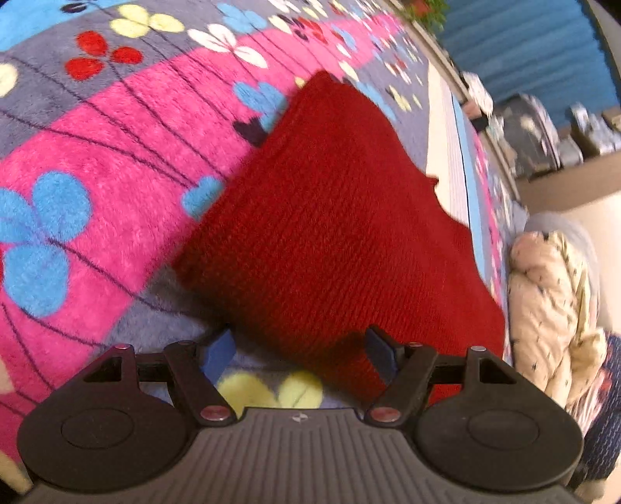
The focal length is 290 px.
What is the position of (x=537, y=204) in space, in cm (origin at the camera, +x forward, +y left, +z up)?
(180.1, -198.6, 45.8)

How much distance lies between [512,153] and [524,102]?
51.6 centimetres

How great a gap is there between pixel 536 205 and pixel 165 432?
8.923ft

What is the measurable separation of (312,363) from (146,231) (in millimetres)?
118

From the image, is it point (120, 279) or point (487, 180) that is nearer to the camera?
point (120, 279)

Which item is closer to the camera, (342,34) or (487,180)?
(342,34)

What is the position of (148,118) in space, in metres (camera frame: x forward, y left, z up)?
(0.153, 0.099, 0.091)

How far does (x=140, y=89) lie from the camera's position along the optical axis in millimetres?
150

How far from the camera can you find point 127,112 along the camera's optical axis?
142 mm

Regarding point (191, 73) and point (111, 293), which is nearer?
point (111, 293)

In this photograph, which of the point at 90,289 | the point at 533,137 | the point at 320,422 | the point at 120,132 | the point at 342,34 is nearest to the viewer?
the point at 320,422

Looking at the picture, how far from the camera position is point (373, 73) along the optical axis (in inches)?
17.82

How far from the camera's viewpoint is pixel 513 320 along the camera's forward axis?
74.1 cm

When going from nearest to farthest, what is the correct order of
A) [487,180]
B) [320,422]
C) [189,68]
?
[320,422] < [189,68] < [487,180]

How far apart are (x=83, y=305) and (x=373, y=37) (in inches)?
31.76

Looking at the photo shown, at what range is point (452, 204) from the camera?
1.707 ft

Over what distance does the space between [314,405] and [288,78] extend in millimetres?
308

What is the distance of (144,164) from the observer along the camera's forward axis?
0.481 ft

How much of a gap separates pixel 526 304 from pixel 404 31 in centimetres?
128.0

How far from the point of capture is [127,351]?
82mm

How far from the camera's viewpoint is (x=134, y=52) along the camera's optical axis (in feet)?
0.489

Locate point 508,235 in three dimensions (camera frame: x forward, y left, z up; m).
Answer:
(1.093, -0.965, 0.111)

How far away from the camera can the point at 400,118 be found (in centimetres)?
45.7
